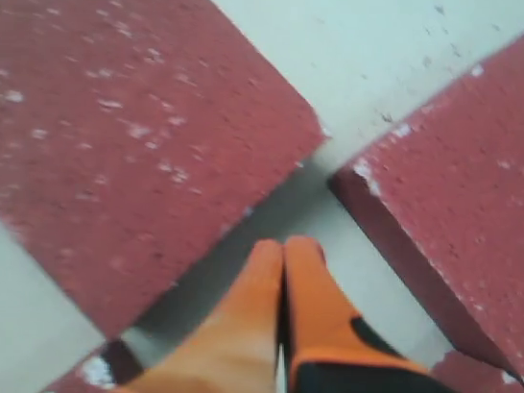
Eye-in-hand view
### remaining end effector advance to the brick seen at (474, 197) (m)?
Roughly 0.084m.

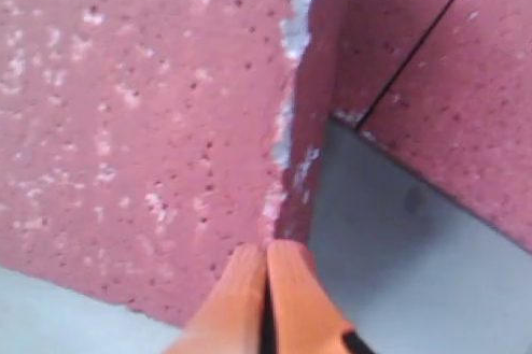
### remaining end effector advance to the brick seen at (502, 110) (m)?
Roughly 0.052m.

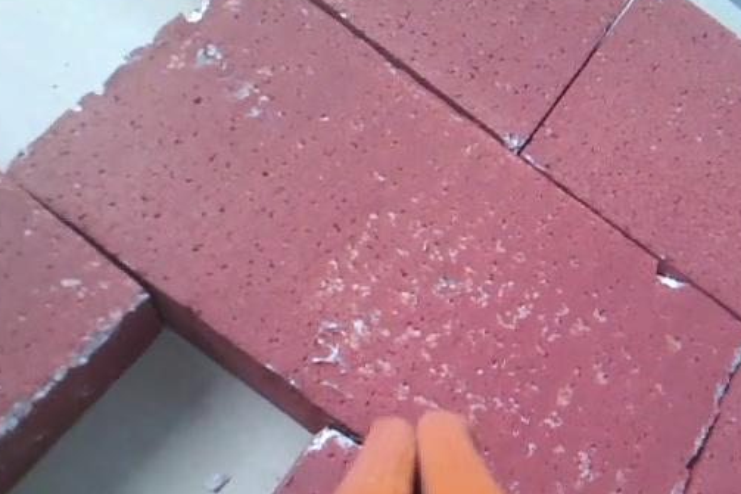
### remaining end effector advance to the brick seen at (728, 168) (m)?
Roughly 0.185m.

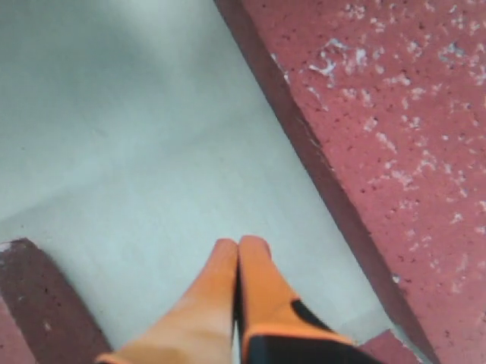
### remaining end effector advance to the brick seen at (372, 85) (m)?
Roughly 0.035m.

